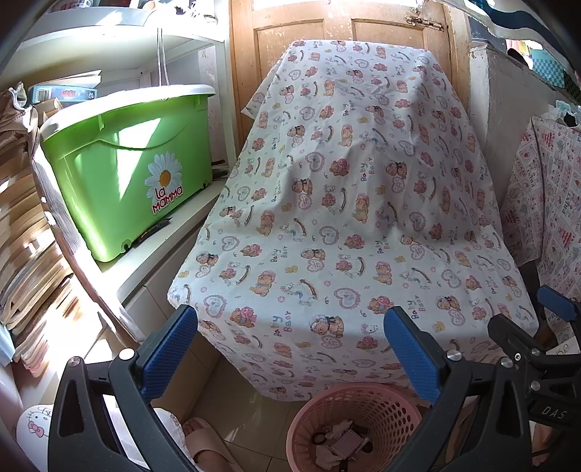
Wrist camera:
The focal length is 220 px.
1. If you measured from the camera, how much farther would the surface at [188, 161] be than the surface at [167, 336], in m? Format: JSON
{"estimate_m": 0.383}
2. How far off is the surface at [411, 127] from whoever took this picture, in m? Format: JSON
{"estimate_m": 0.326}
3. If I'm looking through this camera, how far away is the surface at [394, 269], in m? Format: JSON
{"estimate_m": 0.301}
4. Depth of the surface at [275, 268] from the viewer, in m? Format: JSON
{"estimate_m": 0.322}
